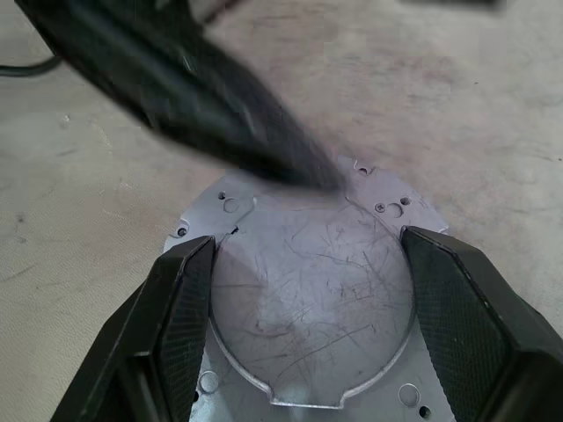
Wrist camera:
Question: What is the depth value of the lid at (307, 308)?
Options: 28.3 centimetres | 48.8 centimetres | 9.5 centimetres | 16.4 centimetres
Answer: 9.5 centimetres

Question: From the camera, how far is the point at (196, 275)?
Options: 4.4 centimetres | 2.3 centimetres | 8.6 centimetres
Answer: 8.6 centimetres

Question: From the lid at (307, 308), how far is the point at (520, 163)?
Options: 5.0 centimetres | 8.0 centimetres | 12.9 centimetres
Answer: 12.9 centimetres

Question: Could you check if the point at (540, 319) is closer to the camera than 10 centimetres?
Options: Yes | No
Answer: Yes

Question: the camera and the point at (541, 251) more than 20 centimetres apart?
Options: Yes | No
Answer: No

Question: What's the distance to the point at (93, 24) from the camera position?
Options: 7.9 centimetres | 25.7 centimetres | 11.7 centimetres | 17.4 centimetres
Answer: 7.9 centimetres

